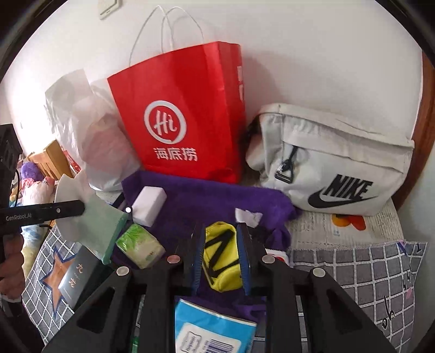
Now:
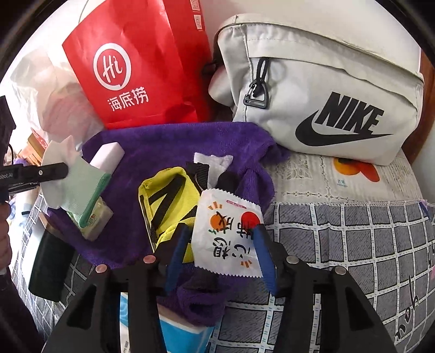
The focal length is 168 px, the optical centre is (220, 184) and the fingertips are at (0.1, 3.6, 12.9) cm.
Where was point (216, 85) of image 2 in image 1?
[252, 155]
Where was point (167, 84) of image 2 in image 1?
[216, 151]
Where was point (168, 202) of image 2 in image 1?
[222, 248]
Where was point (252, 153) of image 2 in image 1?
[279, 216]
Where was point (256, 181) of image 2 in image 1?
[281, 237]
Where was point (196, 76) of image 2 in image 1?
[236, 145]
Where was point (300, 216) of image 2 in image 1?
[306, 257]
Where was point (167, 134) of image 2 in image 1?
[209, 189]
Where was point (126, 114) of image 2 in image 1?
[170, 163]
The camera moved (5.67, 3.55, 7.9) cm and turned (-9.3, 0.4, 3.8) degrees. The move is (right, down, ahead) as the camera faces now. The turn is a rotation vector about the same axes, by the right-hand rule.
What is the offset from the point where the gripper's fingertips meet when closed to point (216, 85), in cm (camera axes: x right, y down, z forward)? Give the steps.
In image 1: (252, 155)
Lens distortion: too large to triangulate
Depth ~ 20.3 cm
Right of the camera ~ -0.7 cm
Down from the camera ~ -13.8 cm
Offset = (right, down, depth) - fingertips = (-0.7, -13.8, 20.3) - (0.1, 3.6, 12.9) = (-0.8, -17.4, 7.4) cm
Between the fingers? no
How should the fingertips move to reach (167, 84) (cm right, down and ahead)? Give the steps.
In image 1: (216, 151)
Lens distortion: too large to triangulate
Depth ~ 18.6 cm
Right of the camera ~ -7.2 cm
Down from the camera ~ -13.4 cm
Offset = (right, down, depth) - fingertips = (-7.2, -13.4, 18.6) - (0.1, 3.6, 12.9) = (-7.3, -17.0, 5.7) cm
Between the fingers? no
